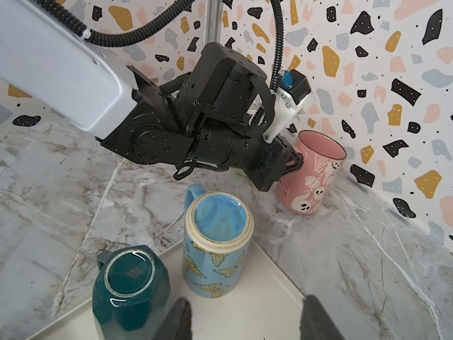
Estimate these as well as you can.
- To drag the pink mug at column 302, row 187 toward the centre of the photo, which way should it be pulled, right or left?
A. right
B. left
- B. left
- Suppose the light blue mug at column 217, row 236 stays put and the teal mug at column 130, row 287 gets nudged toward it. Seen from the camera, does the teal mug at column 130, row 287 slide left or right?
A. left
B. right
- B. right
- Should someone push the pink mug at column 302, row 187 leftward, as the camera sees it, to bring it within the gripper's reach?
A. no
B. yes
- B. yes
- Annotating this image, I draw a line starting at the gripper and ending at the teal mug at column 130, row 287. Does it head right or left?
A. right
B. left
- B. left
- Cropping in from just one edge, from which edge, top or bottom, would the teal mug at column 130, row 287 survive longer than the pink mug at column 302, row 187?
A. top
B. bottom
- A. top
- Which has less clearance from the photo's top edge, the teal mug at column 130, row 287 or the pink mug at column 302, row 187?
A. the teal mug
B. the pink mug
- B. the pink mug
